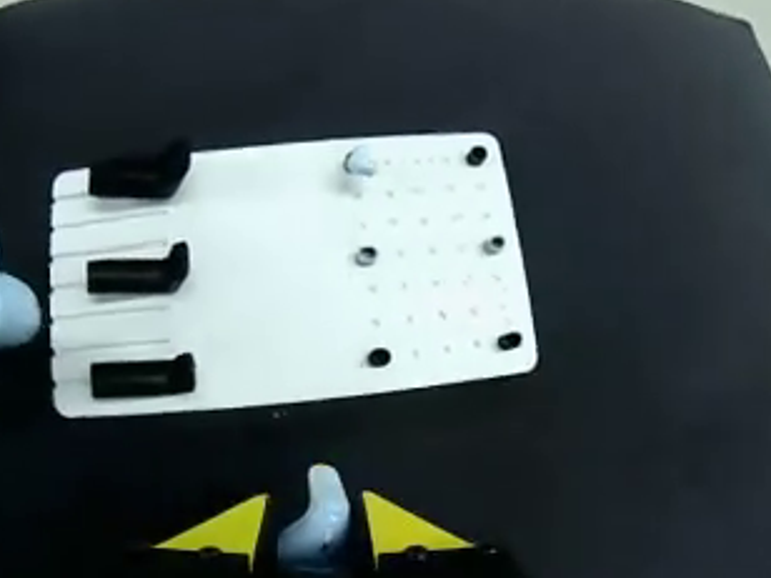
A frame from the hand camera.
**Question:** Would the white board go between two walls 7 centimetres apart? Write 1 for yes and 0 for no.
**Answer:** 0

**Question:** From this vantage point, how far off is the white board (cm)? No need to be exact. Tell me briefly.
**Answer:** Depth: 31 centimetres.

